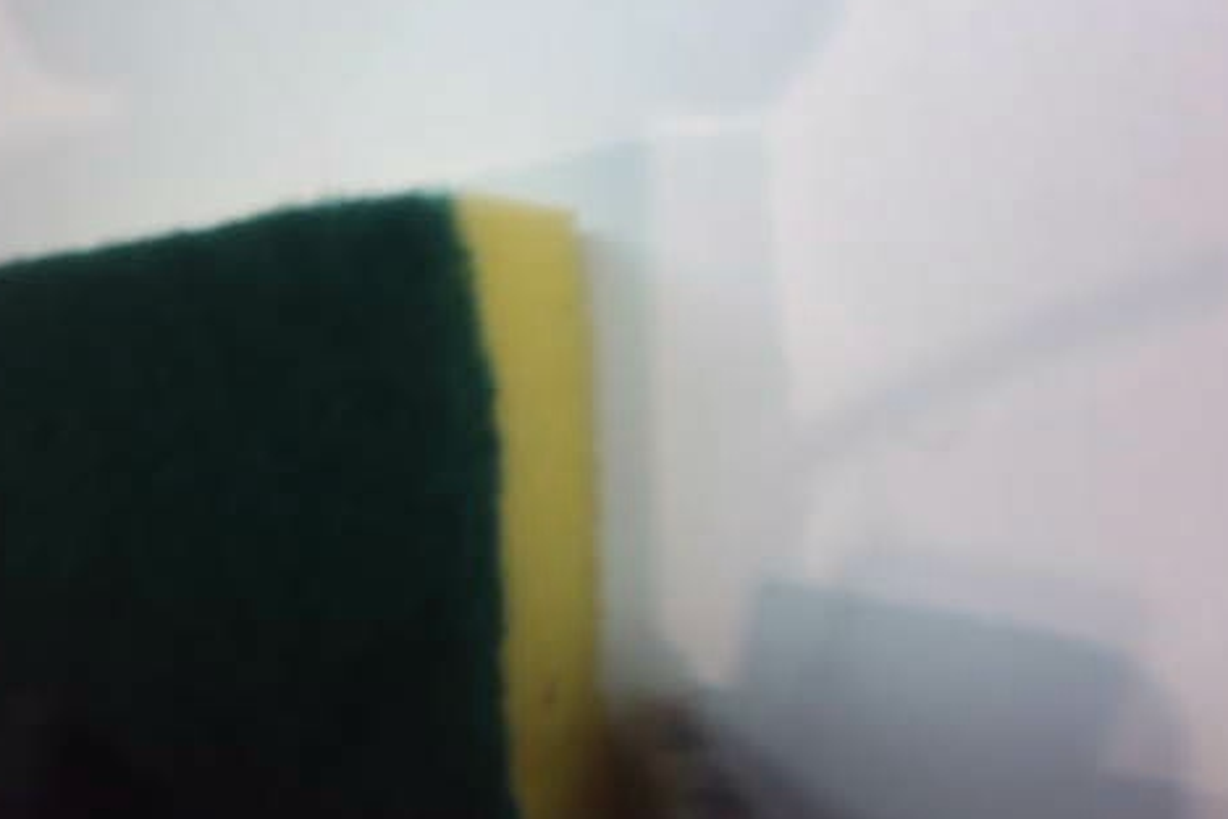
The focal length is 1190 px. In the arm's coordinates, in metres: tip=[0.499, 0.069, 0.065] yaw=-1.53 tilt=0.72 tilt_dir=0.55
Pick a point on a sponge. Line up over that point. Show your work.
Sponge: at (195, 531)
Where the gripper would land: (370, 723)
Offset right in the picture ≈ -0.007 m
Offset up in the picture ≈ 0.016 m
Picture right, in the arm's axes = (cos(yaw), sin(yaw)) = (cos(-1.53), sin(-1.53)) = (0.041, -0.999)
Picture up, in the arm's axes = (-sin(yaw), cos(yaw)) = (0.999, 0.041)
Move = offset right × picture right + offset up × picture up = -0.007 × (0.041, -0.999) + 0.016 × (0.999, 0.041) = (0.016, 0.008) m
Goal = tip + move = (0.499, 0.069) + (0.016, 0.008) = (0.515, 0.077) m
Distance to move = √(0.016² + 0.008²) = 0.018 m
Lined up already (within 0.02 m)? 0.018 < 0.02, so yes
